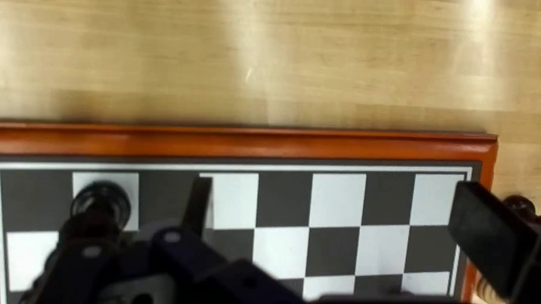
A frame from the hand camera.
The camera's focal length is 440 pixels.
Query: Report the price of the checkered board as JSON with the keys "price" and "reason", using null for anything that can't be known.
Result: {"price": null, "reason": "The photo doesn't show what the board cost."}
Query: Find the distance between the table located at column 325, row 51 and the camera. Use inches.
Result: 12.4 in
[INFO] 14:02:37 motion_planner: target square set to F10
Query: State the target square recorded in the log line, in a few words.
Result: Target square F10
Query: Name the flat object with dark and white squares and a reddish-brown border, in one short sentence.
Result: It is a chessboard.
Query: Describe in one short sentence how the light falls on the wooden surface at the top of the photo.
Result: Light reflects off the wooden surface in soft, pale glare patches.
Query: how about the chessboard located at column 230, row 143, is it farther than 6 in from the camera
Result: yep
